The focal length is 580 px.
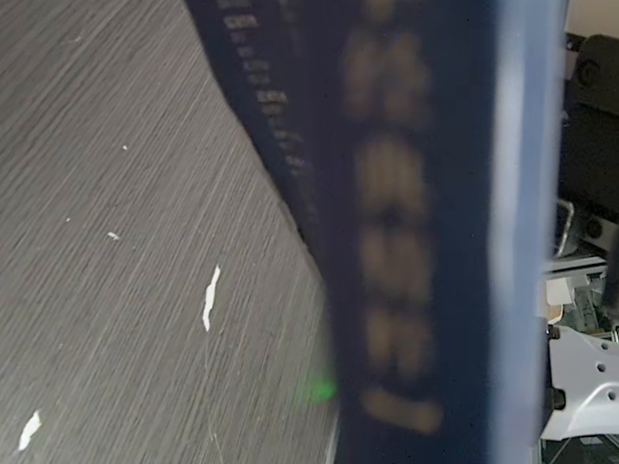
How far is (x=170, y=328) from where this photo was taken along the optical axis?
33.1 cm

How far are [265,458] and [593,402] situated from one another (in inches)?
8.32

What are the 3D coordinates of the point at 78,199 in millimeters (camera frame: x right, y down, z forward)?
(-100, -16, 293)

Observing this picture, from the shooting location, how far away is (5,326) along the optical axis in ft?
0.852

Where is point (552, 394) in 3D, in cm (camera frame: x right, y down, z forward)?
(16.4, 10.1, 37.9)

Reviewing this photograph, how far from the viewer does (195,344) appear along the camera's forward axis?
34.4 cm

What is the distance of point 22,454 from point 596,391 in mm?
317

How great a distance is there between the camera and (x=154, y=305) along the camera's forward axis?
12.70 inches

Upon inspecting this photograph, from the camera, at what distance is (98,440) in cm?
28.9

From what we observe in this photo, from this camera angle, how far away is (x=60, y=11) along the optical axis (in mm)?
294

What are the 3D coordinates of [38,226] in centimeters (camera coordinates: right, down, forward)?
(-10.9, -0.5, 27.4)

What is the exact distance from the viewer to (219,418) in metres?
0.354

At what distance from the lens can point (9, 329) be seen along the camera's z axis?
26.0cm

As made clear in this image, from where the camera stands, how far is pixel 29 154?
10.81 inches
